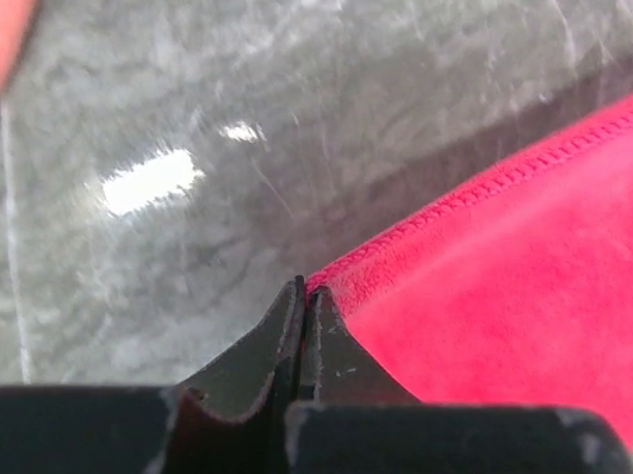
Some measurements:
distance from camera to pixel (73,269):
10.0 inches
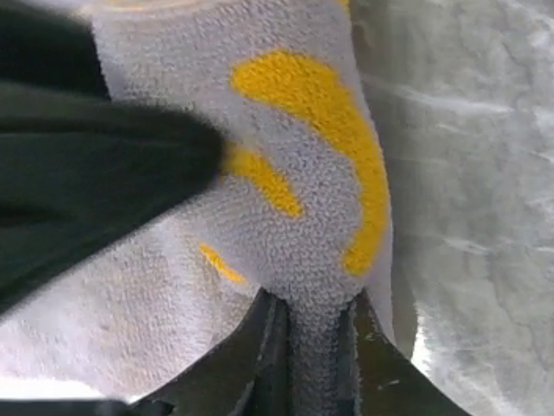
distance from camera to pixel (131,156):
4.8 inches
